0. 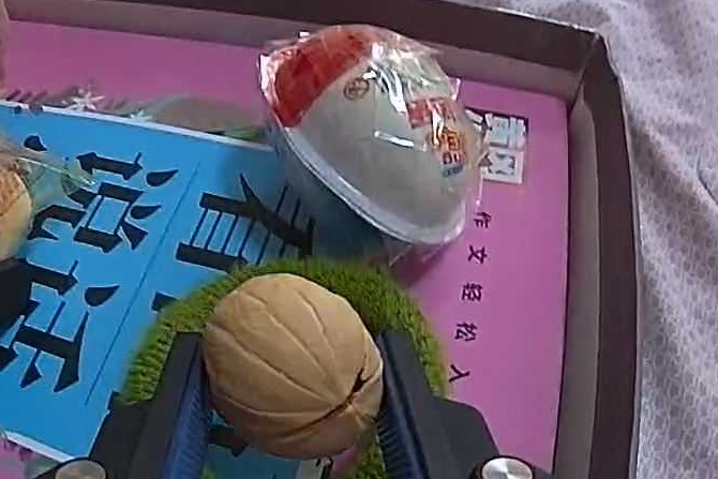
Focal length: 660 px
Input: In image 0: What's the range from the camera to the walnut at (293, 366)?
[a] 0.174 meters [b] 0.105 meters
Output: [b] 0.105 meters
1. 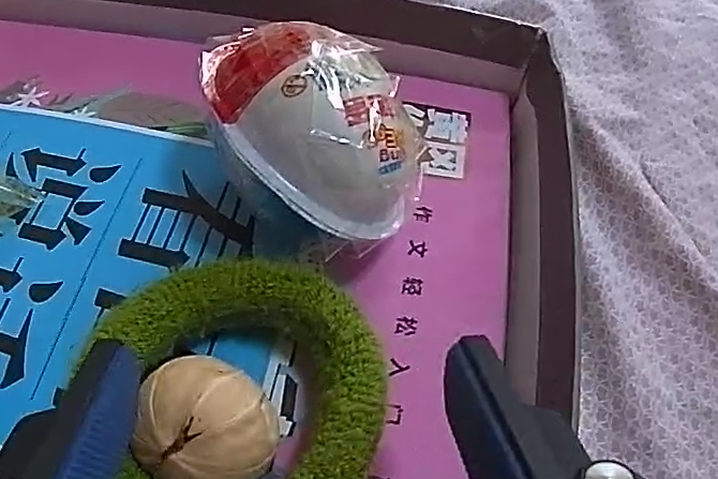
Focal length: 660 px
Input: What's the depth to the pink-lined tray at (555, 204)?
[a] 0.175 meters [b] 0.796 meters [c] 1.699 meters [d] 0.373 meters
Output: [a] 0.175 meters
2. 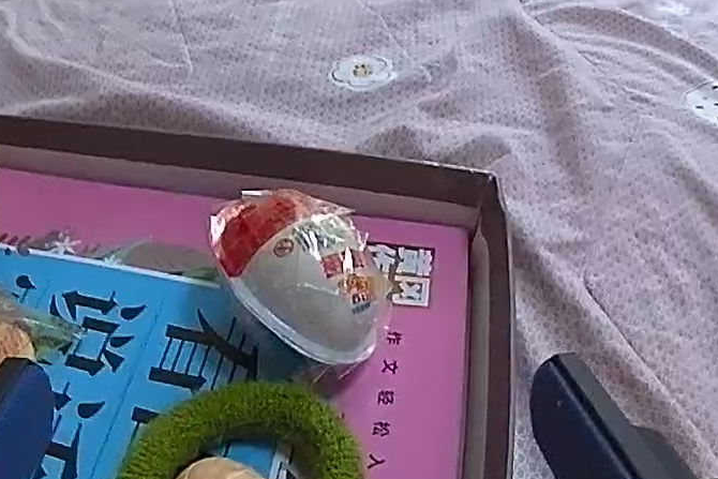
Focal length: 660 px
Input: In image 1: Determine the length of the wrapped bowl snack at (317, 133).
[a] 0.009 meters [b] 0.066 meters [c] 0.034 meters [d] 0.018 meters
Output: [b] 0.066 meters
